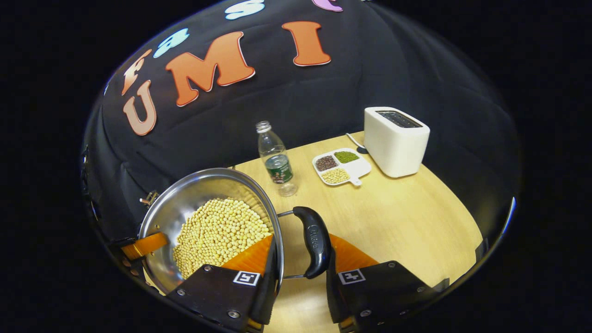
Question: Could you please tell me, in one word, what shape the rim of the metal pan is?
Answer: Round

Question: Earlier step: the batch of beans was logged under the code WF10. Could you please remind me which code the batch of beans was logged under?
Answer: The batch of beans was logged under the code WF10.

Question: Of the two, the light wooden bench at (x=416, y=222) and the white toaster at (x=395, y=141), which one is farther back?
Answer: the white toaster

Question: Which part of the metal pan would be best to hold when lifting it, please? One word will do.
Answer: Handle

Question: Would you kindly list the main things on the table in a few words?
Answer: Pan of beans, bottle, divided dish, white appliance

